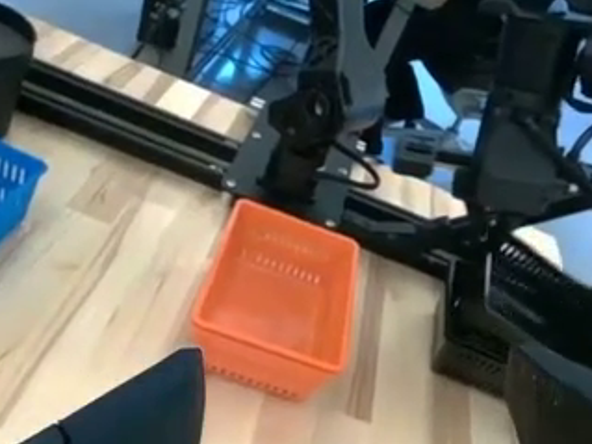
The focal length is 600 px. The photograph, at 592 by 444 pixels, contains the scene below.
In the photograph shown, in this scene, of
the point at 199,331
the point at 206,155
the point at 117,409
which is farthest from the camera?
the point at 206,155

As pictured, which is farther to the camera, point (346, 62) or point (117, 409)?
point (346, 62)

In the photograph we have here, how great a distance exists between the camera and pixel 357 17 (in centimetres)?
54.6

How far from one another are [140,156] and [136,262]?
15.5cm

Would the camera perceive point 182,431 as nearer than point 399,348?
Yes

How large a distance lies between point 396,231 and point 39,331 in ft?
1.193

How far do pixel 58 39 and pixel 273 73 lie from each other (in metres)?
1.772

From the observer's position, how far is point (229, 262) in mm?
523

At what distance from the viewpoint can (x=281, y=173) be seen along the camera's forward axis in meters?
0.605

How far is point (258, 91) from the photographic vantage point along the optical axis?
2.330 m

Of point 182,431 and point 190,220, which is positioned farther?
point 190,220

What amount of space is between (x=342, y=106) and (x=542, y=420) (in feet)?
1.539

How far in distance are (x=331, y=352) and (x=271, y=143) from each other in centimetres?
30.5

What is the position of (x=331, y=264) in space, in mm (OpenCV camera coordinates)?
(31, 39, 535)

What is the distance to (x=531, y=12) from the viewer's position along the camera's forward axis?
0.426 meters

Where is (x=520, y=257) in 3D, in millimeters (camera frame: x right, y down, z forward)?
(243, 39, 648)

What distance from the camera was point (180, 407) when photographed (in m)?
0.088

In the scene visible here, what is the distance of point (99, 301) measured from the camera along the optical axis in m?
0.471

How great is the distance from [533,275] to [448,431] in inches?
9.30

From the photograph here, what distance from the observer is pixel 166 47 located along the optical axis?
97.86 inches

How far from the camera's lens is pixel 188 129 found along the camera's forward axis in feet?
2.194

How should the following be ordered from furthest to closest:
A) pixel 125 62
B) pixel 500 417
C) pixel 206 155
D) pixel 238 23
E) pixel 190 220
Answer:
pixel 238 23 → pixel 125 62 → pixel 206 155 → pixel 190 220 → pixel 500 417

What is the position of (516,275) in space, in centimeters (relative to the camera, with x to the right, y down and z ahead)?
(24.0, 5.9, 64.9)
